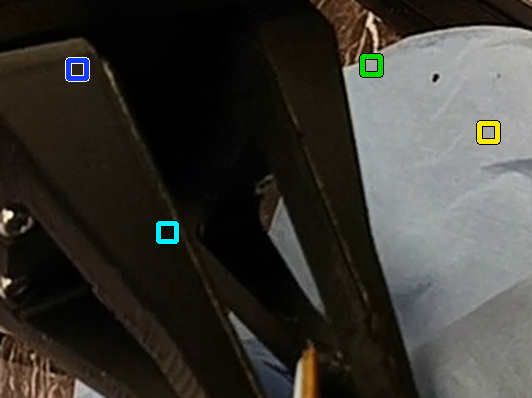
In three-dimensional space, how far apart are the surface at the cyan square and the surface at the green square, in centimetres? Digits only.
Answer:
31.0
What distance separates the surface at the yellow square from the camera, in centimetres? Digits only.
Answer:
28.2
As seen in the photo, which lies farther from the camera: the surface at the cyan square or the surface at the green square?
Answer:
surface at the green square
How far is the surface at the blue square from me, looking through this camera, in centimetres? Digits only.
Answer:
8.9
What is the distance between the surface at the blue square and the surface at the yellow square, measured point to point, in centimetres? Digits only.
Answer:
23.3
